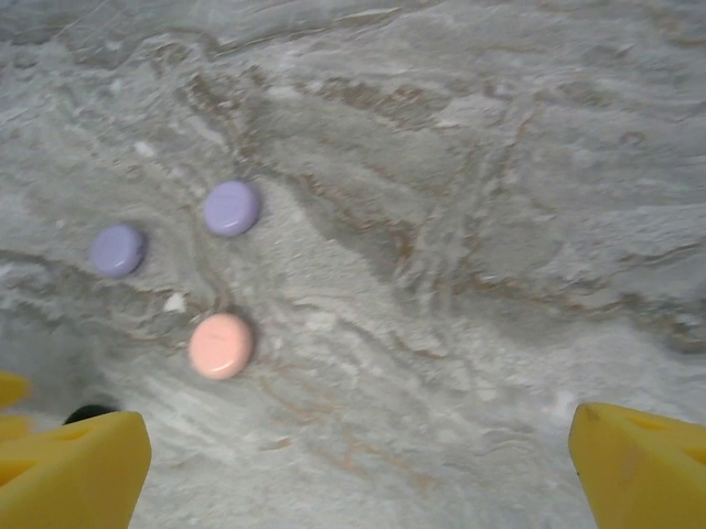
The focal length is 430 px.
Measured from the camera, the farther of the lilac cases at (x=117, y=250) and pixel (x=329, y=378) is the lilac cases at (x=117, y=250).
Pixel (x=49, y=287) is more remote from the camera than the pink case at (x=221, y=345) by 9.3 cm.
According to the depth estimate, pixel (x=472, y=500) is 25.8 cm from the camera.
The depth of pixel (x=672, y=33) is 32.2 cm.
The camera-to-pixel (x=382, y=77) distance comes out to 38.3 cm.
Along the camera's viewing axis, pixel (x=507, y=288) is 29.3 cm out.
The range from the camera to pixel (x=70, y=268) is 41.0 cm.
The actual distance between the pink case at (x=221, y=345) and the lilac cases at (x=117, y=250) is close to 14.6 cm.
